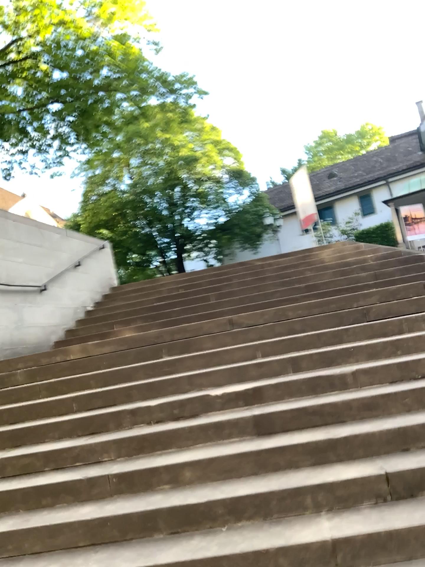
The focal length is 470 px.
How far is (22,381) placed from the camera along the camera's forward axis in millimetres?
4547

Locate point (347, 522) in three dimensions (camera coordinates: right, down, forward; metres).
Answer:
(0.66, 1.20, 2.31)

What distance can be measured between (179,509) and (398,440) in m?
1.34

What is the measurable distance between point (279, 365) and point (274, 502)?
154 centimetres

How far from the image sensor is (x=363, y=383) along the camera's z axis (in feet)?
11.4

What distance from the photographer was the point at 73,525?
8.81 ft

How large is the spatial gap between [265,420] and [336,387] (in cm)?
62

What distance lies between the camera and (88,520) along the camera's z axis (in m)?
2.70

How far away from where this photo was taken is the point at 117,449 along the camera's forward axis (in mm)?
3273

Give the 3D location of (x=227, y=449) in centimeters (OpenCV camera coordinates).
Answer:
(11, 111, 306)

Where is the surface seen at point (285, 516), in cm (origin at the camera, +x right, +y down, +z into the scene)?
(38, 124, 246)

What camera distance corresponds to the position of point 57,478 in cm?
305

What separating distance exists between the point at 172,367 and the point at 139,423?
0.81 meters

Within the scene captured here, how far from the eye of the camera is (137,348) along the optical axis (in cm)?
485

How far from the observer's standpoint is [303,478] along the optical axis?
2.65m

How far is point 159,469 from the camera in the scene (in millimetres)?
3014
